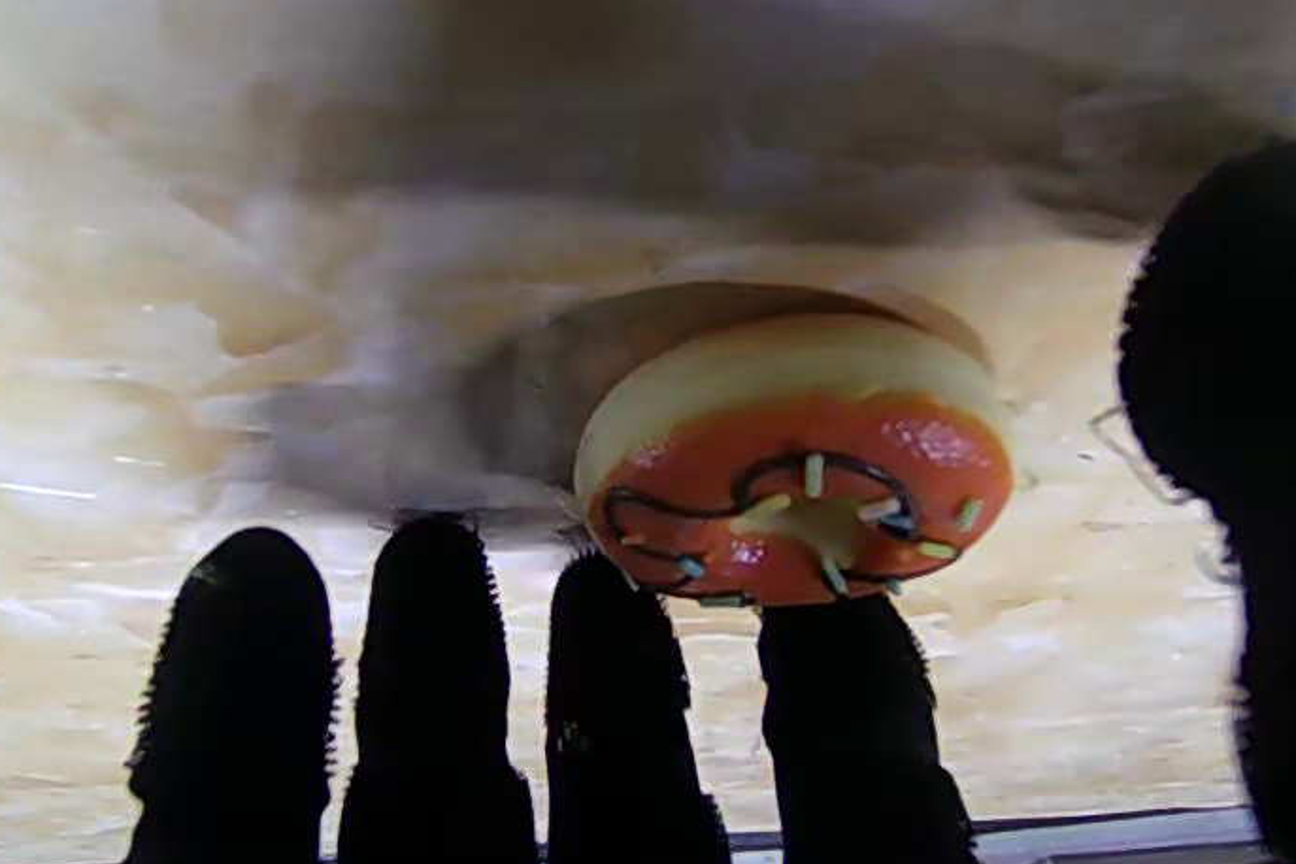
Input: Do you know how wide the donut at <789, 451> is? [inches] Round it.
Output: 2
